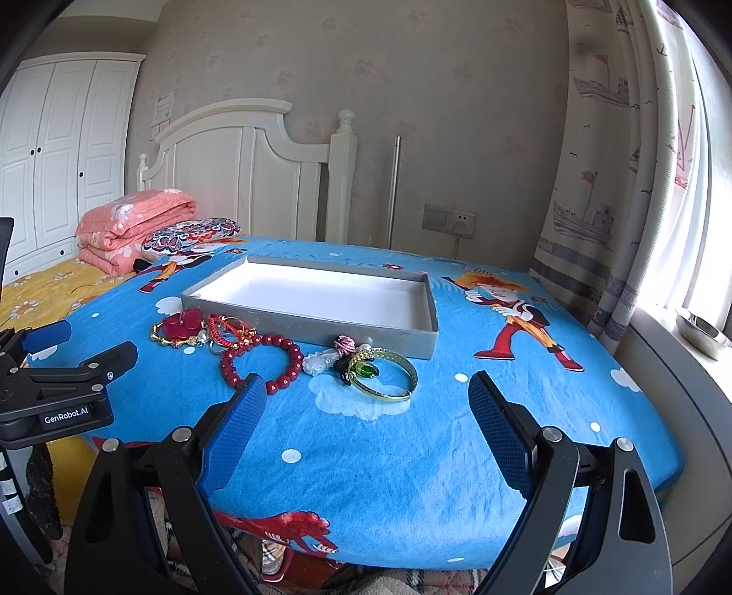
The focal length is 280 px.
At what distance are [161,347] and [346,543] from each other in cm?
25.7

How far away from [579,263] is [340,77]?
100.7 centimetres

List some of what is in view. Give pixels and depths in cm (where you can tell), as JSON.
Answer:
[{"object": "green charm", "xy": [367, 370], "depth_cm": 24.3}, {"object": "windowsill bowl", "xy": [705, 330]}]

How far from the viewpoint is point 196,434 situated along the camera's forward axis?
6.6cm

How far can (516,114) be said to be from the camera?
68.3cm

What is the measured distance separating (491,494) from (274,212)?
1.12 metres

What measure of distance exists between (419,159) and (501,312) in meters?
0.68

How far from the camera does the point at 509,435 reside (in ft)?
0.23

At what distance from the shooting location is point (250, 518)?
11.3 cm

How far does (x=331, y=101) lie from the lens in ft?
2.82

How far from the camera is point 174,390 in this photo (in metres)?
0.19

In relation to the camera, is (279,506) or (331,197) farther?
(331,197)

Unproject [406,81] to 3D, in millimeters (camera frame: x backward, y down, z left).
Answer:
(-757, -773, -133)

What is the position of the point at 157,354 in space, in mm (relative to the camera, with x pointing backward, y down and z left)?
(-226, 53, 215)

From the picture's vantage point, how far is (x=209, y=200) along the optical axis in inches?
44.57

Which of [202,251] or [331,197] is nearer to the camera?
[202,251]

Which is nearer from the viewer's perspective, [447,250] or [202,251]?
[202,251]

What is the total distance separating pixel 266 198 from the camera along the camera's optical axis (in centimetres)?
103.2
